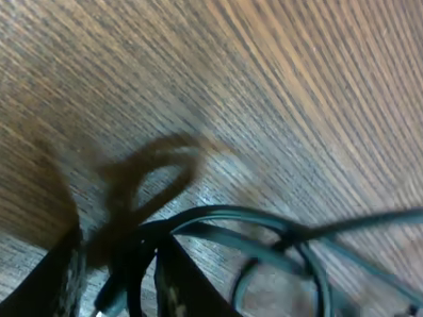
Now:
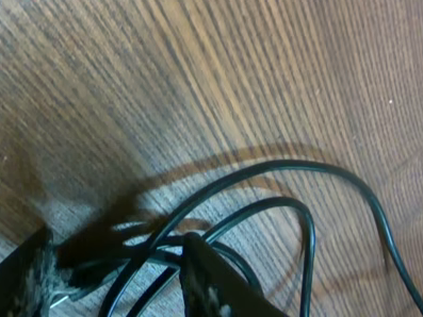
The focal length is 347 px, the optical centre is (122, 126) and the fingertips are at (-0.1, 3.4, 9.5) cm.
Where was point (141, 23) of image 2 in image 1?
out of view
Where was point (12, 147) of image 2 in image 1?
[83, 139]
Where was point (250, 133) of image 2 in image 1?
[315, 88]
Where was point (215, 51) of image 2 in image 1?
[272, 9]
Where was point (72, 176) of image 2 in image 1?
[142, 157]
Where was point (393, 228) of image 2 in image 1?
out of view
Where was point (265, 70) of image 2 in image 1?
[326, 19]
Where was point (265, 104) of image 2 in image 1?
[329, 55]
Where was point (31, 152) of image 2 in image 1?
[102, 141]
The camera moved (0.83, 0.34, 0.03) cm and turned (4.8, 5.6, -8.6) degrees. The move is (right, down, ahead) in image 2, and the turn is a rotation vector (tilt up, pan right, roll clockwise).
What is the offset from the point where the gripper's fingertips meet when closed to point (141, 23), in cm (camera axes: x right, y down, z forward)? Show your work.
Same point in image 1: out of view, so can't triangulate
Depth ~ 8.8 cm
Right of the camera = (x - centre x) * depth / focal length = (141 - 122) * 8.8 / 347 = 0.5 cm
Down from the camera = (y - centre y) * depth / focal length = (23 - 126) * 8.8 / 347 = -2.6 cm
Offset = (right, down, depth) - fingertips = (0.5, -2.6, 8.8) - (-0.1, 3.4, 9.5) = (0.6, -6.0, -0.7) cm
Between the fingers? no
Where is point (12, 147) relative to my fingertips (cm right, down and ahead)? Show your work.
Same point in image 1: (83, 139)
Lens distortion: small
Without the rotation = (83, 139) rotated by (-4.8, -5.6, 8.6) degrees = (44, 160)
Shift in x = 44 - 12 = 32 px
Pixels from centre = 44 - 122 = -78 px
Depth = (focal length * move right - pixels from centre * move ahead) / shift = (347 * 0.83 - (-78) * 0.03) / 32 = (288.01 - (-2.34)) / 32 = 290.35 / 32 = 9.1 cm
Right of the camera = (x - centre x) * depth / focal length = (12 - 122) * 9.1 / 347 = -2.9 cm
Down from the camera = (y - centre y) * depth / focal length = (147 - 126) * 9.1 / 347 = 0.6 cm
Offset = (right, down, depth) - fingertips = (-2.9, 0.6, 9.1) - (-0.1, 3.4, 9.5) = (-2.8, -2.8, -0.4) cm
Between the fingers? no
